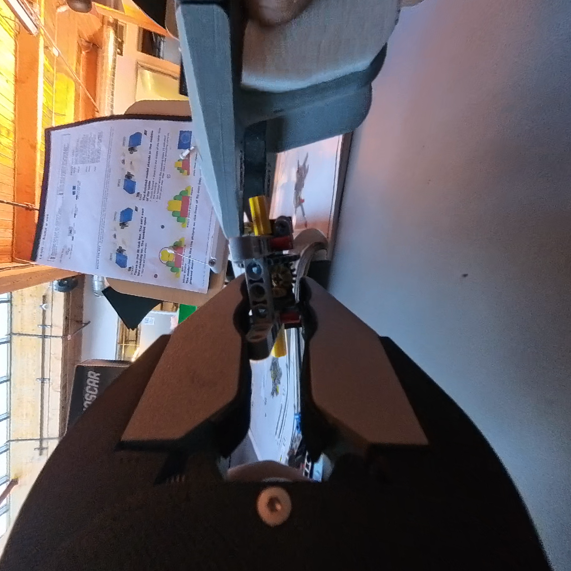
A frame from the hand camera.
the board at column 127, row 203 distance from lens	20.4 in
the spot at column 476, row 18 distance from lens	5.6 in
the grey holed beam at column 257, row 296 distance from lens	4.4 in
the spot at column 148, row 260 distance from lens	19.9 in
